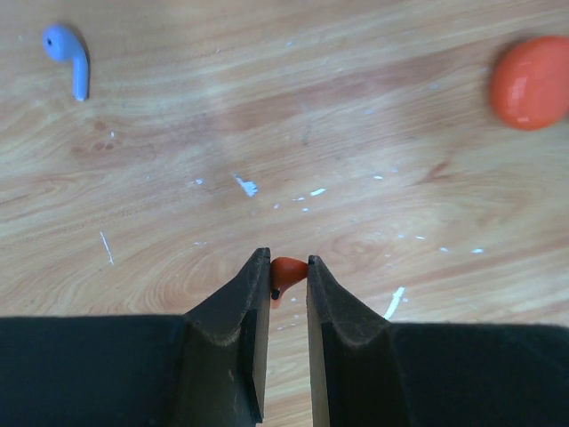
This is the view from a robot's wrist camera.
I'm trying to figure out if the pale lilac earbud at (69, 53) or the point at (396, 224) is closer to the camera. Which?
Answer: pale lilac earbud at (69, 53)
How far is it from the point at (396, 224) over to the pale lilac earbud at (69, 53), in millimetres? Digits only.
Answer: 203
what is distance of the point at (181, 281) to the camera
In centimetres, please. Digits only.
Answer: 22.4
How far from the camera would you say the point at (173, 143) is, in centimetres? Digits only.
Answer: 19.1
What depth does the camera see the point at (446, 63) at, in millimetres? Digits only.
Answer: 192
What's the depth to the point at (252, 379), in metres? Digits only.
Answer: 0.067
